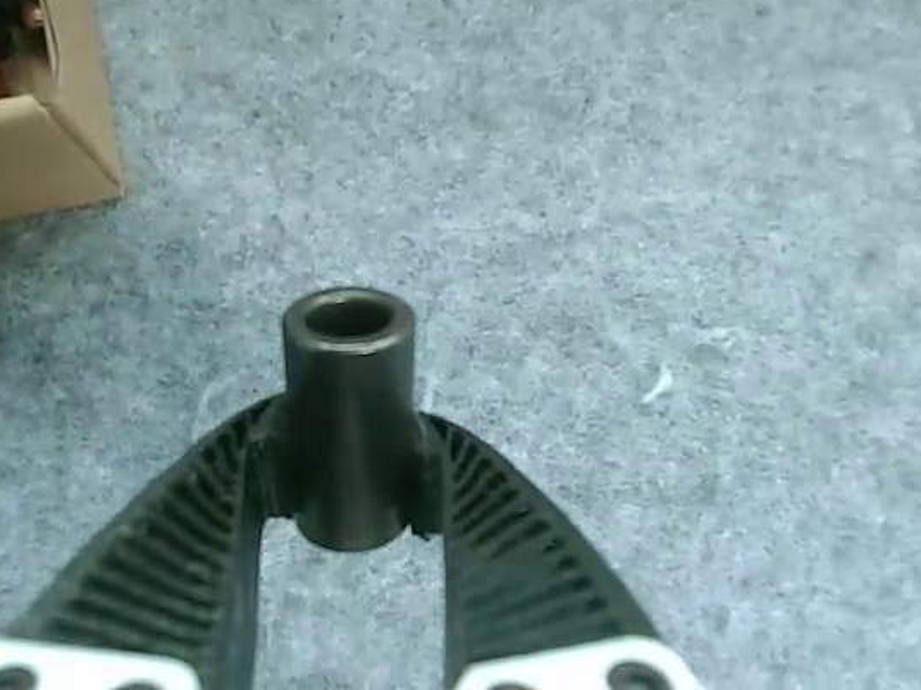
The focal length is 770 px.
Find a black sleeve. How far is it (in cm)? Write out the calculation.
Pixel: (348, 362)
Edges: (272, 429), (416, 410)
Size in pixels = sqrt((416 - 272)**2 + (429 - 410)**2) = 145 px
Physical size ~ 2.1 cm
Depth = focal length * physical size / size in pixels = 770 * 2.1 / 145 = 11.2 cm
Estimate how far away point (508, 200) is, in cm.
20.4
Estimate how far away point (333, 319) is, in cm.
11.6
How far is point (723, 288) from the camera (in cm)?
20.1
